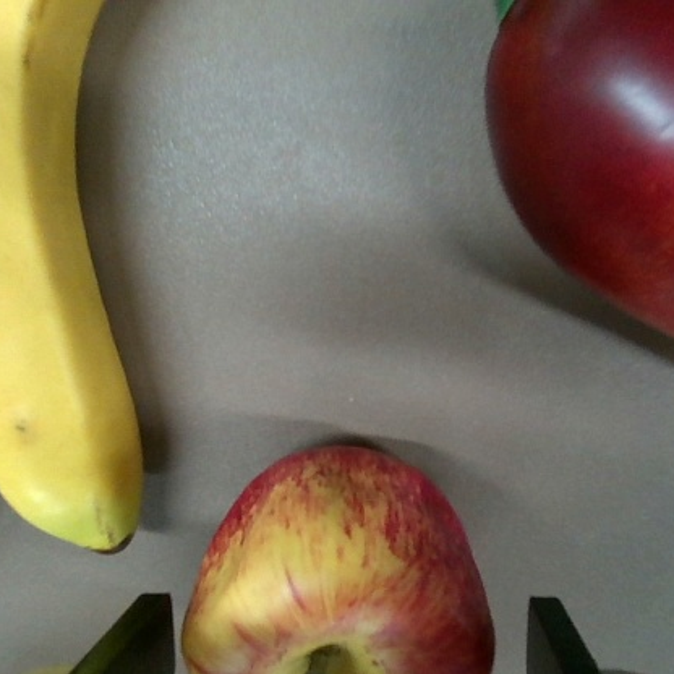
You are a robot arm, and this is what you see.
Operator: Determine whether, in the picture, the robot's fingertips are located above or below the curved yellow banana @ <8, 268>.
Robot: In the picture, the robot's fingertips are below the curved yellow banana @ <8, 268>.
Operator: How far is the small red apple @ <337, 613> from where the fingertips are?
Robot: 5 cm in a straight line.
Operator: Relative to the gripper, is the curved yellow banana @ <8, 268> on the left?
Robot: yes
